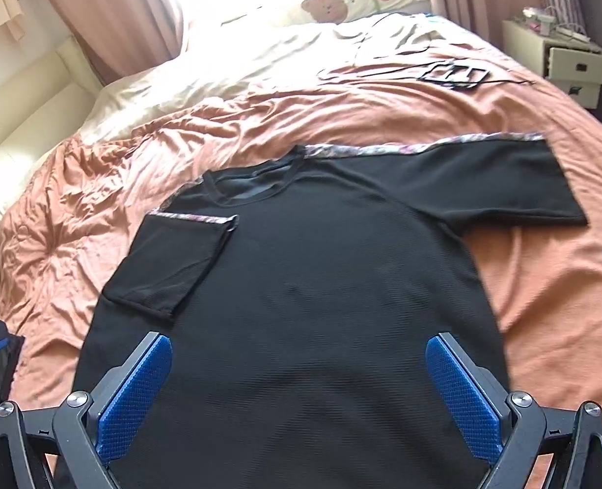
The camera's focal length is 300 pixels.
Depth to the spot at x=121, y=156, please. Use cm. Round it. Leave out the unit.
83
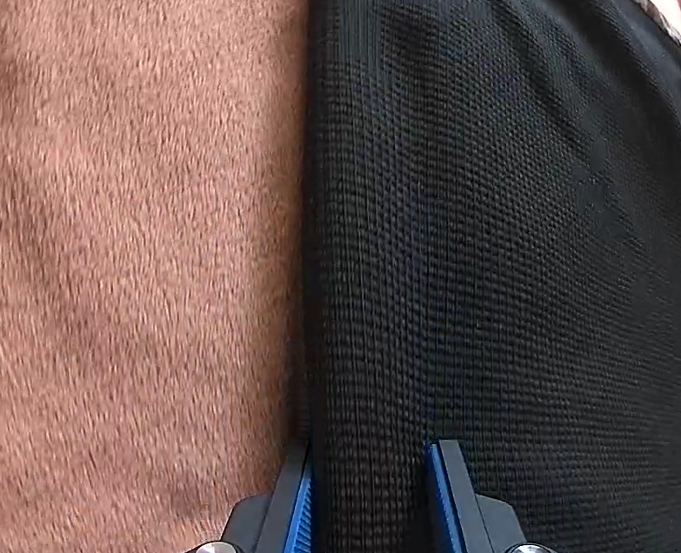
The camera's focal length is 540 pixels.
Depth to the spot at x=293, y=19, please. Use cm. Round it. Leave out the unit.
13
